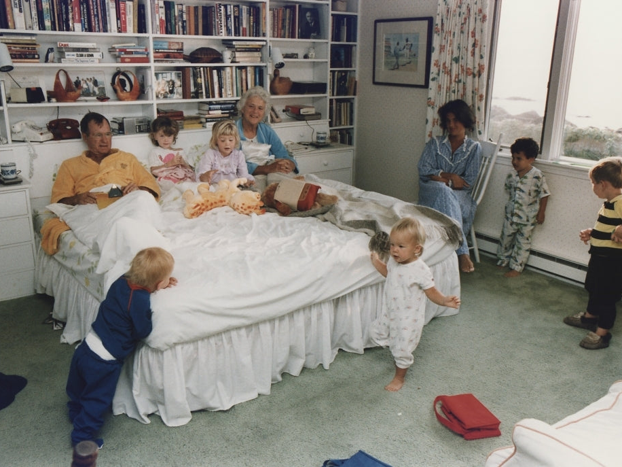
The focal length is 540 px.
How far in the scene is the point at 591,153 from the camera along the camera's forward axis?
370cm

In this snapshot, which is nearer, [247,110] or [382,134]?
[247,110]

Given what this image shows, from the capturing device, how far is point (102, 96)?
3.97 m

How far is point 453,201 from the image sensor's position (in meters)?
3.81

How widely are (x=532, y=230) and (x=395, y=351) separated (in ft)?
6.23

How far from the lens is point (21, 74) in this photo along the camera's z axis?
364cm

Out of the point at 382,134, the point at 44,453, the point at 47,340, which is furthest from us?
the point at 382,134

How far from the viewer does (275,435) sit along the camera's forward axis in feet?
7.26

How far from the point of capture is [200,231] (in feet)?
9.56

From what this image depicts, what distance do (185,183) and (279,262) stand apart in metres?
1.26

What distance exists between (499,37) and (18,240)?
363 cm

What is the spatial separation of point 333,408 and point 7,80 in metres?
2.99

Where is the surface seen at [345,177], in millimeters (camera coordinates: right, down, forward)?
(318, -515, 5038)

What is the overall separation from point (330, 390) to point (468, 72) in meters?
2.75

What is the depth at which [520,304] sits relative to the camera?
3.47 meters

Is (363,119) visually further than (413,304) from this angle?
Yes

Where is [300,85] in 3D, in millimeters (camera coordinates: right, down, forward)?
(-94, -1326, 4879)

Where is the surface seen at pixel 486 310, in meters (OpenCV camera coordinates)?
(1.09, 0.48, 3.37)

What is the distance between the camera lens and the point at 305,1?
474 cm

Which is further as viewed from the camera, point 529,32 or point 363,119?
point 363,119

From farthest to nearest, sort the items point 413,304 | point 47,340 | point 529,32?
1. point 529,32
2. point 47,340
3. point 413,304

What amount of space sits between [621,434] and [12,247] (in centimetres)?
329

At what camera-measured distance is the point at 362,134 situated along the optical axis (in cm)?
540
